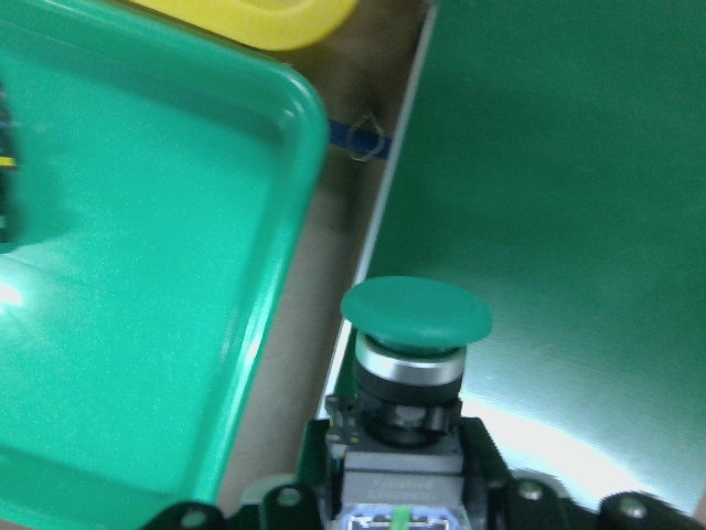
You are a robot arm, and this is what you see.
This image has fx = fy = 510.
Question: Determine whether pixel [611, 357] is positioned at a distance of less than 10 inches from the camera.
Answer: yep

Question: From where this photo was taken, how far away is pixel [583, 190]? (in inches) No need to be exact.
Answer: 7 inches

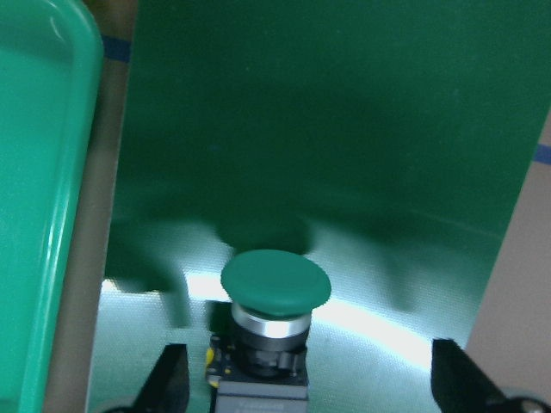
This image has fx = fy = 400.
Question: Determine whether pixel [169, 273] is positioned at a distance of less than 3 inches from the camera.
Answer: nope

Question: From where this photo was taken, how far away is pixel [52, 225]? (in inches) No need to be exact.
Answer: 7 inches

